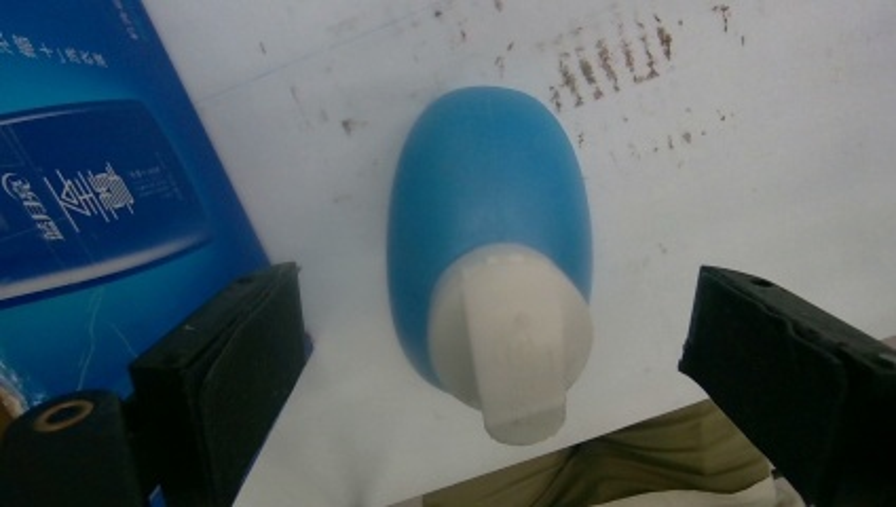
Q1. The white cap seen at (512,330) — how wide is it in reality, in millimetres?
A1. ~32 mm

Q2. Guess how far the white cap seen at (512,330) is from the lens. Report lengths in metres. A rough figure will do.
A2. ~0.08 m

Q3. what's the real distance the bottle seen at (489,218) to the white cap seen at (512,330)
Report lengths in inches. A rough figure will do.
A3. ~1 in

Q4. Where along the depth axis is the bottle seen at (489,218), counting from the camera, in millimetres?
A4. ~101 mm

